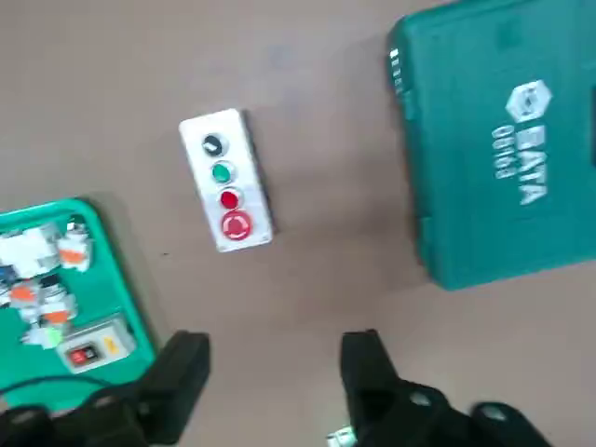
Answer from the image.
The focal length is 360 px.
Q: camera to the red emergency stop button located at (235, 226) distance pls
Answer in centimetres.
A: 44.2 centimetres.
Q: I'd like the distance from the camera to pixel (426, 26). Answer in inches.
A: 15.1 inches.
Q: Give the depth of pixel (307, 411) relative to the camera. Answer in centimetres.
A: 63.5 centimetres.
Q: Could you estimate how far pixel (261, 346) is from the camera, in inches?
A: 23.4 inches.
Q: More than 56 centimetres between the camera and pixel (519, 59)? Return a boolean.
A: False
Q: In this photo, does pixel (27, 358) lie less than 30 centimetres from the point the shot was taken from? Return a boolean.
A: False
